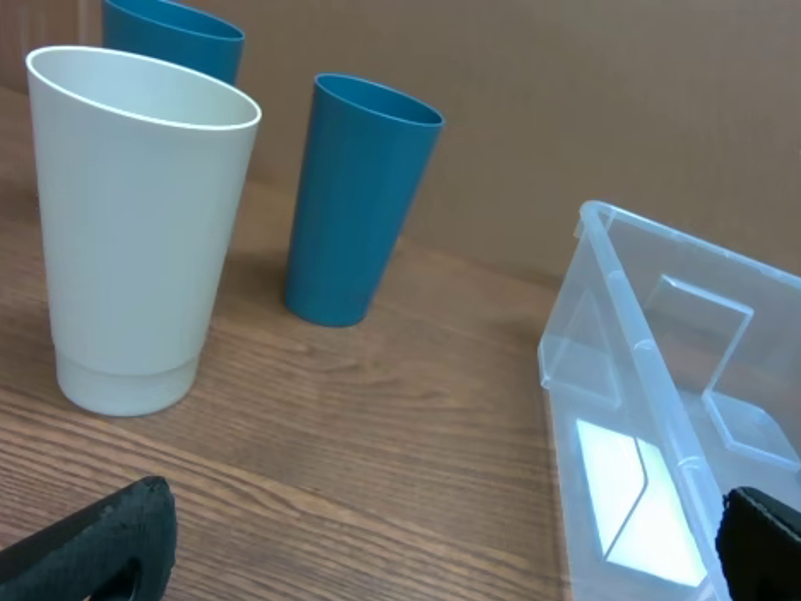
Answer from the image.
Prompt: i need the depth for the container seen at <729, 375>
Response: 0.512 m.

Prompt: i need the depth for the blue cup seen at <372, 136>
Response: 0.340 m.

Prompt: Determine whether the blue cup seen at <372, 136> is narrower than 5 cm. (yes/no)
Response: No

